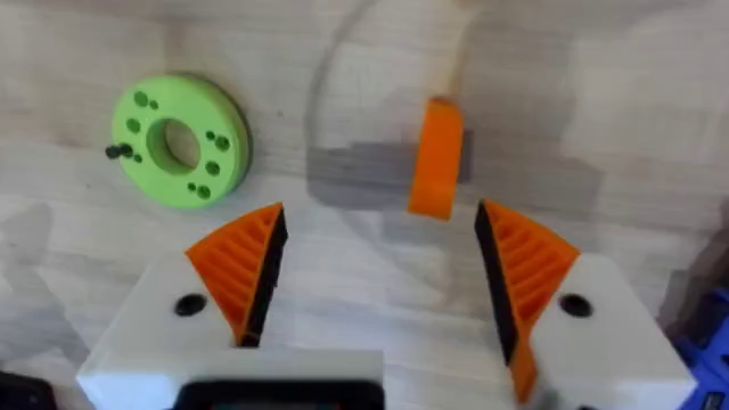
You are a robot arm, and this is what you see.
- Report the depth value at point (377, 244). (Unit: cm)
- 29.9 cm
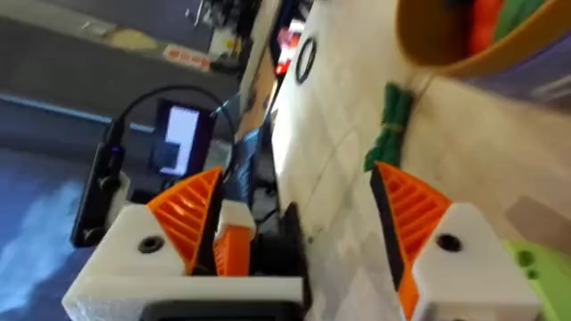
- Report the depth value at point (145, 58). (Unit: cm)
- 280.3 cm
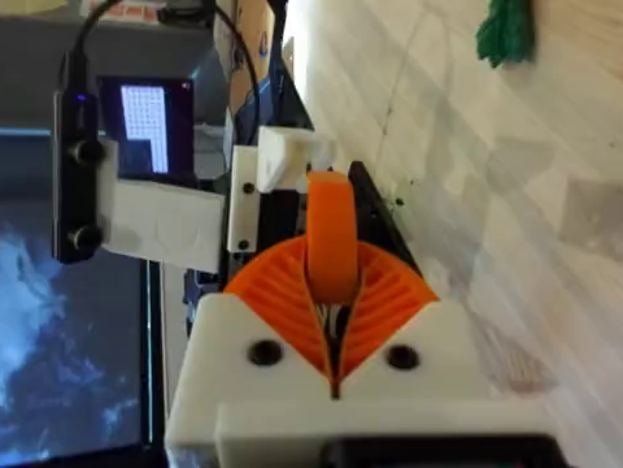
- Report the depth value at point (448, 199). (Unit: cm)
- 40.9 cm
